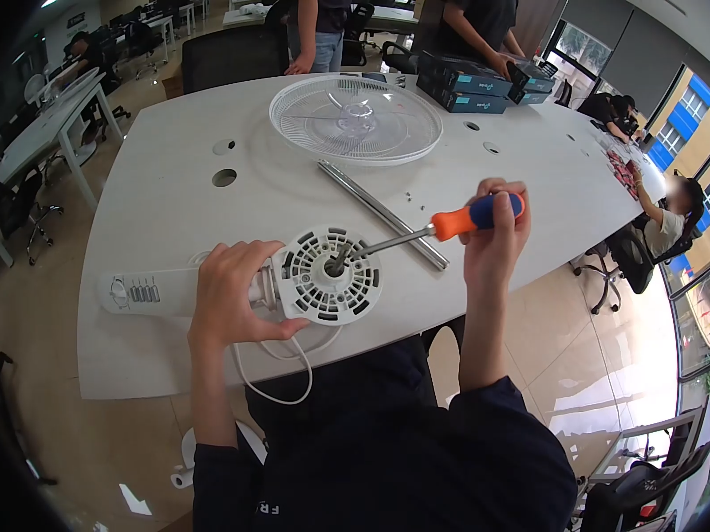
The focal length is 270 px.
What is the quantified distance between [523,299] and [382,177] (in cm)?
119.0

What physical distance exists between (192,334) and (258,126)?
58.8cm

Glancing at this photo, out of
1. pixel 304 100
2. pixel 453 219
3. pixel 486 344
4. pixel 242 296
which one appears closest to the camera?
pixel 453 219

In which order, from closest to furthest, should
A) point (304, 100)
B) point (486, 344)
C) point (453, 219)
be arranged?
point (453, 219) → point (486, 344) → point (304, 100)

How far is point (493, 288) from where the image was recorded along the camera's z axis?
0.900ft

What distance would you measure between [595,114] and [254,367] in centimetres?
268.2

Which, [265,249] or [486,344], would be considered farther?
[486,344]

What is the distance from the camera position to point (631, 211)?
0.749 m

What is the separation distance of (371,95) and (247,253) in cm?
69.5

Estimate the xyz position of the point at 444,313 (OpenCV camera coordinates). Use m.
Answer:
(0.162, 0.088, 0.477)

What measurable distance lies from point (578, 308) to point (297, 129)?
1.797 m

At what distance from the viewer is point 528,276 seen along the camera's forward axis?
567 millimetres

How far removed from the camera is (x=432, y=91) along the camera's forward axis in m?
0.836

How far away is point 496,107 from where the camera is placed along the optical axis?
0.866 meters

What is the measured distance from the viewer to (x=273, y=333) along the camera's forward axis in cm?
26.9

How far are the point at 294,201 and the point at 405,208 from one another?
0.751ft

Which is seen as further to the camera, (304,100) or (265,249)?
(304,100)

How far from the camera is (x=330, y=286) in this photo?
301 mm

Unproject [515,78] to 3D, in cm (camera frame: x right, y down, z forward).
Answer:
(67.1, -79.7, 80.7)

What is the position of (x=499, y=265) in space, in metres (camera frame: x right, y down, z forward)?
(0.147, 0.001, 0.251)

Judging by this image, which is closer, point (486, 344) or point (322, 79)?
point (486, 344)

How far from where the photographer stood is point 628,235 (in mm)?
985

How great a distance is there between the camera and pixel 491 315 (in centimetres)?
29.8
